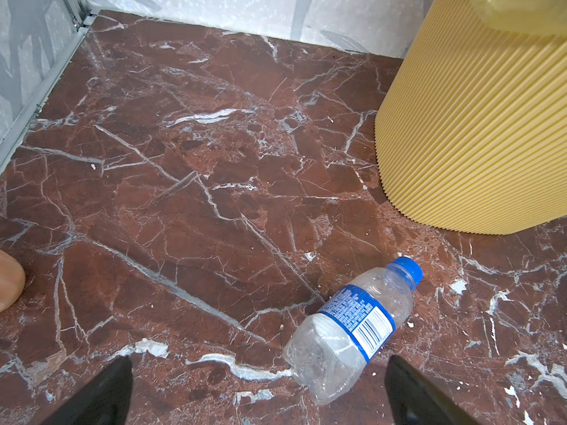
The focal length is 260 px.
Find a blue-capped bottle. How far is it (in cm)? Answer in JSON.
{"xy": [339, 337], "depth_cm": 20.7}
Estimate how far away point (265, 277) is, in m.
0.277
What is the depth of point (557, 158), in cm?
18.7
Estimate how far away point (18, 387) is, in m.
0.224
